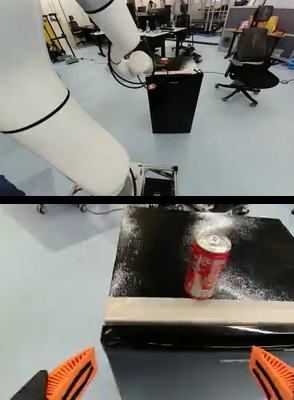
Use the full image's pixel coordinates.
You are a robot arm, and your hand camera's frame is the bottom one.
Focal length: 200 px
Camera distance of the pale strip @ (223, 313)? approx. 34 centimetres
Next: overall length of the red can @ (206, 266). approx. 11 centimetres
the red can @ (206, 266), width approx. 6 centimetres
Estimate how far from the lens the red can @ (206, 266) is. approx. 29 centimetres
